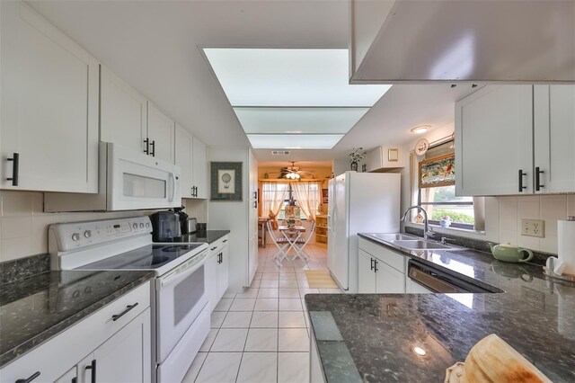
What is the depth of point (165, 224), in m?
2.061
